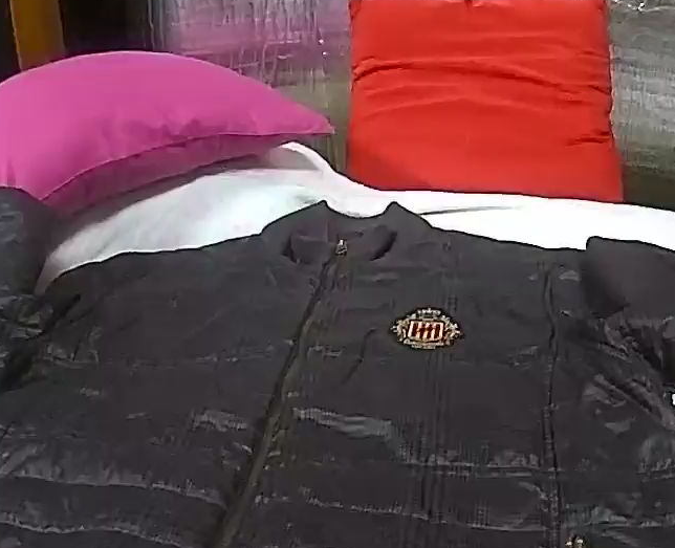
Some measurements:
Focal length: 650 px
[request] Depth reading at pixel (186, 466)?
(A) 158 millimeters
(B) 74 millimeters
(C) 341 millimeters
[reply] C
[request] which is deeper pixel (646, 469) or pixel (656, 279)
(A) pixel (646, 469)
(B) pixel (656, 279)
[reply] B
[request] Is pixel (296, 360) nearer to the camera than pixel (232, 19), or the other way round?
(A) pixel (232, 19)
(B) pixel (296, 360)
[reply] B
[request] How far would I have to move to get from pixel (205, 57) to pixel (18, 163) in a straight line?
(A) 330 millimeters
(B) 602 millimeters
[reply] B
[request] Seen from the camera, which is farther off, pixel (18, 163) or pixel (205, 57)?
(A) pixel (205, 57)
(B) pixel (18, 163)
[reply] A
